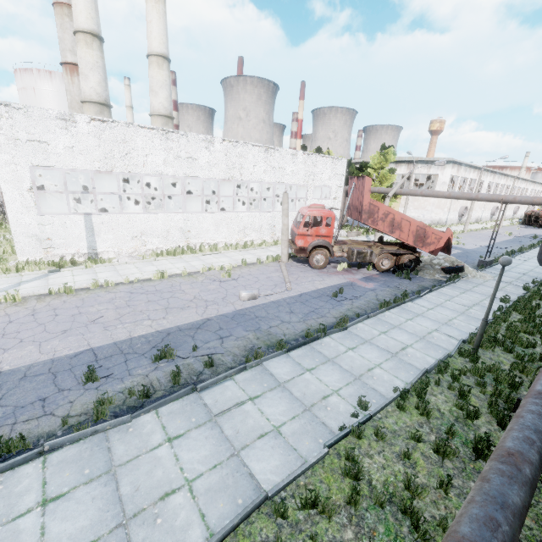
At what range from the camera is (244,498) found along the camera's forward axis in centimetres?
464

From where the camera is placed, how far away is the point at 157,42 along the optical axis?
31.0 m

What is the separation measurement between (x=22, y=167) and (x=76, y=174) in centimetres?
1851

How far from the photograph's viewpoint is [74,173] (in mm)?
29156

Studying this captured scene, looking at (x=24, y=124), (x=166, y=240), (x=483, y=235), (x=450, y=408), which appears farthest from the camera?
(x=483, y=235)

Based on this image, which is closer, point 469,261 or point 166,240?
point 166,240

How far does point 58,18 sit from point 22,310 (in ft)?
272

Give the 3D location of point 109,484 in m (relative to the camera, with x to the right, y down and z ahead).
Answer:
(-2.80, 3.72, 4.71)

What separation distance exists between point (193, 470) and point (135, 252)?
15833 mm

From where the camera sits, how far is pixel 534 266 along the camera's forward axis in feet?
73.0

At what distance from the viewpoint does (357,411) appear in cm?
662

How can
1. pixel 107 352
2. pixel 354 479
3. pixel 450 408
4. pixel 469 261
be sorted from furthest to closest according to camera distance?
1. pixel 469 261
2. pixel 107 352
3. pixel 450 408
4. pixel 354 479

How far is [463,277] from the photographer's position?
17625 mm

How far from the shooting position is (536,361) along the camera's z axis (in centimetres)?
891

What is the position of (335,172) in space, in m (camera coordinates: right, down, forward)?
(6.54, -9.97, 27.38)

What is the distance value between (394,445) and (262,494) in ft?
9.98

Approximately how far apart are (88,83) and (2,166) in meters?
21.9

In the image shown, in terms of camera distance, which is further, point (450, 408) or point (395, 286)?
point (395, 286)

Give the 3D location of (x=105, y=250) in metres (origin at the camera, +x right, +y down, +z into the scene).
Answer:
(-10.34, -1.30, 16.92)

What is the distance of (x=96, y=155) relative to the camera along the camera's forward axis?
15.3 meters

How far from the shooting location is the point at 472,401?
7.16 meters

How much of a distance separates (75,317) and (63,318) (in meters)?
0.40

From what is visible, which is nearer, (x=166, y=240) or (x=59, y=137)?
(x=59, y=137)
